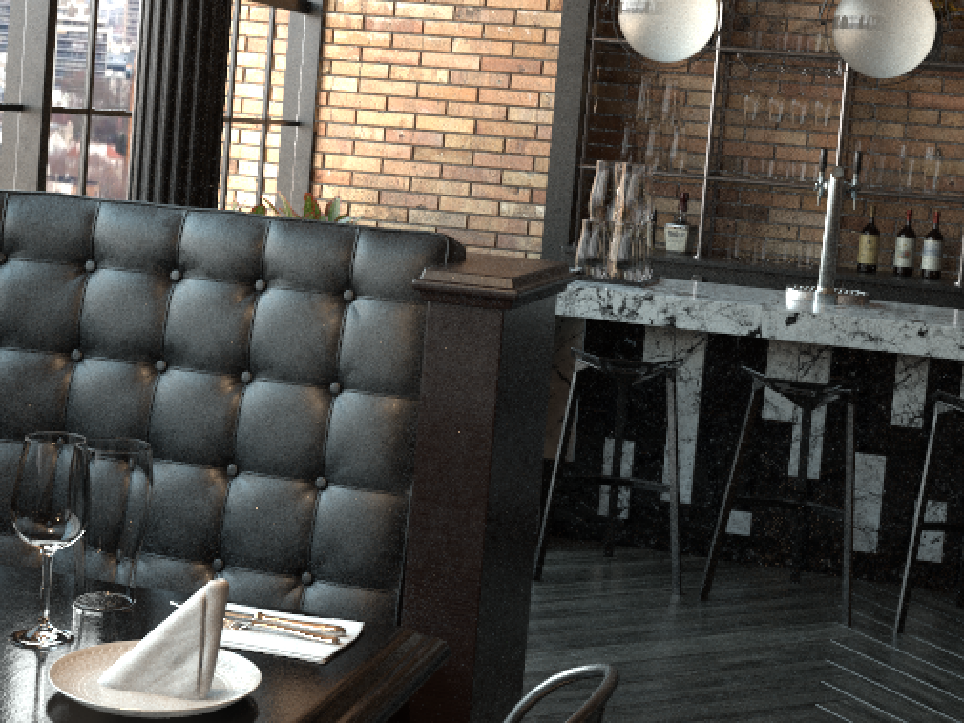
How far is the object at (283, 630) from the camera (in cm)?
212.9
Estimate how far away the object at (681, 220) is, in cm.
766.4
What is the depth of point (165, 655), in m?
1.808
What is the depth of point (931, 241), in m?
7.378
